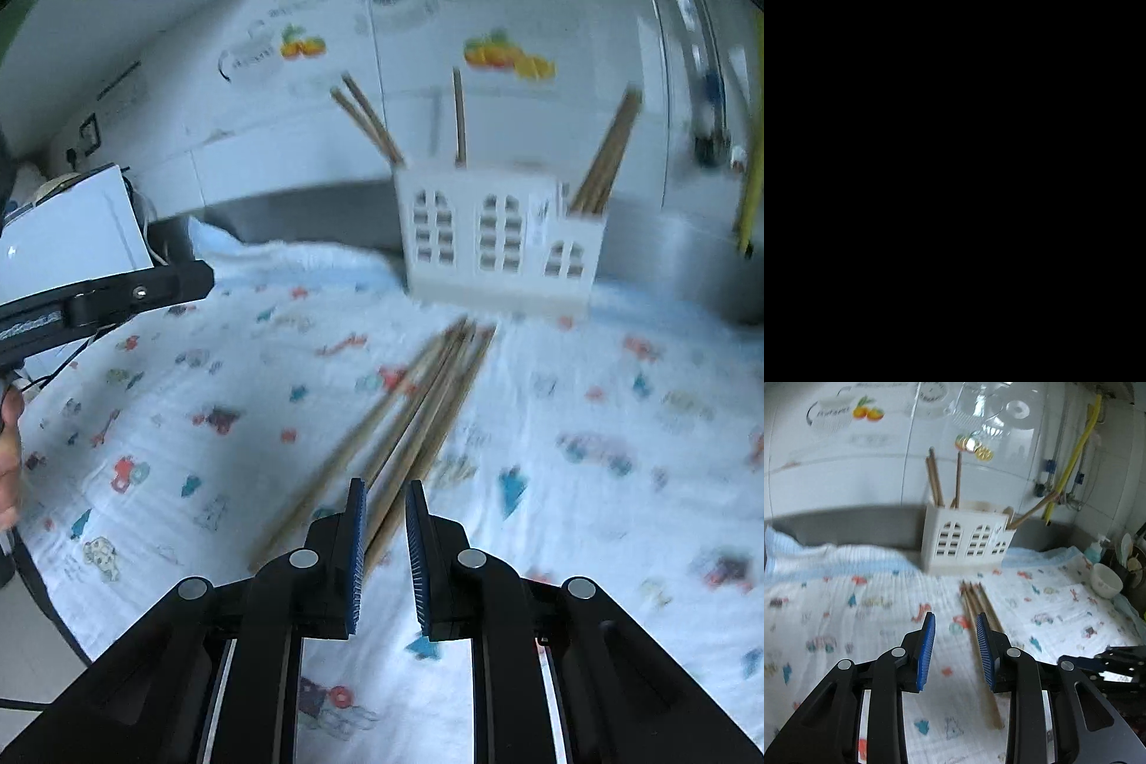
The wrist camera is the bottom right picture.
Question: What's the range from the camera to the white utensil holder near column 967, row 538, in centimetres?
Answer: I'd say 33.3 centimetres.

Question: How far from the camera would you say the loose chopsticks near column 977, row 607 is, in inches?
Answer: Looks like 12.1 inches.

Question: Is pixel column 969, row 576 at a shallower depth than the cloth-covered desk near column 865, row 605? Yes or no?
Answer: no

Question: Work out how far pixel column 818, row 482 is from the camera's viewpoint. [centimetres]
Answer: I'd say 25.7 centimetres.

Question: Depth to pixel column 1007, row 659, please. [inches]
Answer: Around 3.0 inches.

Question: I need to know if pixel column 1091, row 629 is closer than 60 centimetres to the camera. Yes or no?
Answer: yes

